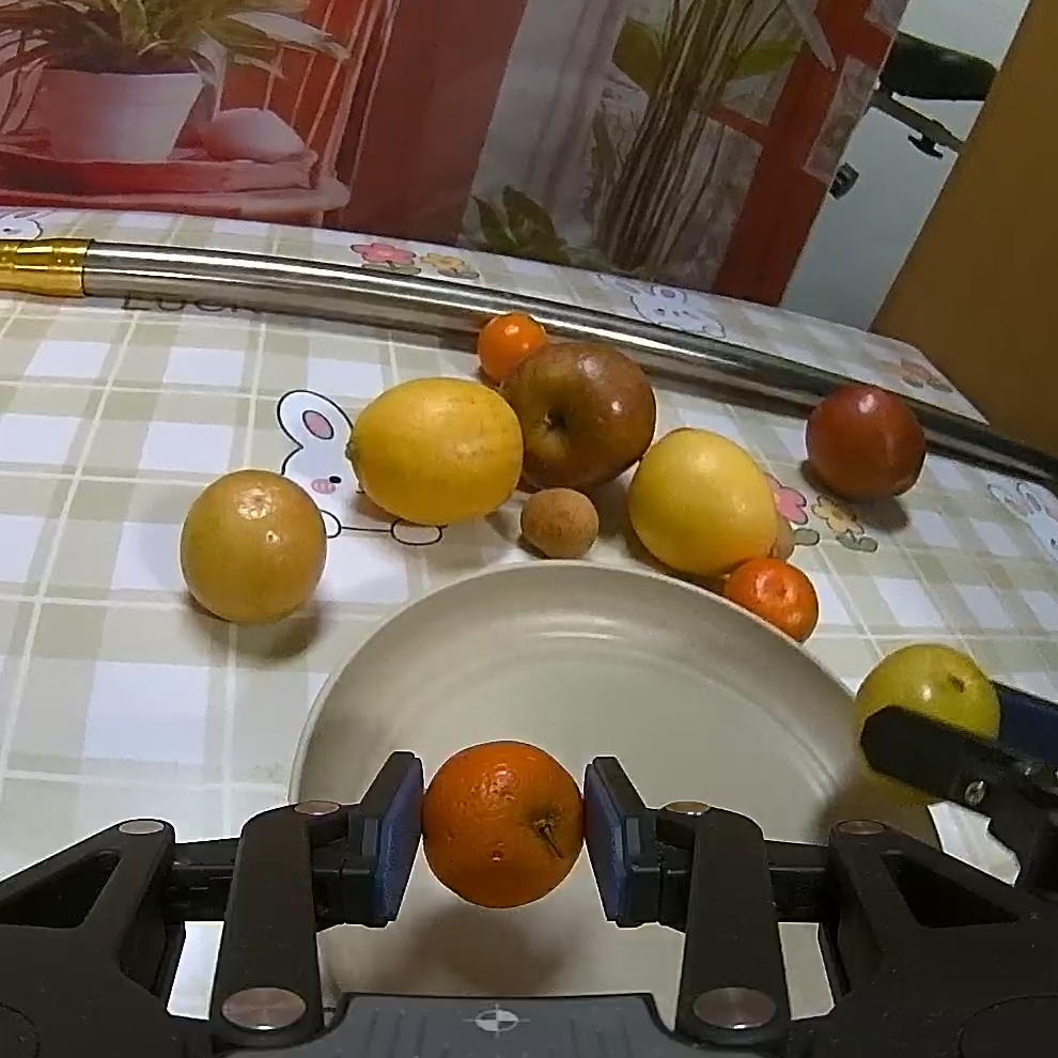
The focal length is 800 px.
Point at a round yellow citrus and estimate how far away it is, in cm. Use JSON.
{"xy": [700, 501], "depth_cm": 29.5}
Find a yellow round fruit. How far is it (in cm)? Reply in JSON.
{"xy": [438, 448], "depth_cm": 26.8}
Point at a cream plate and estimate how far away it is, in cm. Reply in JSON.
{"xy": [580, 660], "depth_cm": 26.2}
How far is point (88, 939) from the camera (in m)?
0.065
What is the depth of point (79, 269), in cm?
33.9
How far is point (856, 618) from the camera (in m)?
0.337
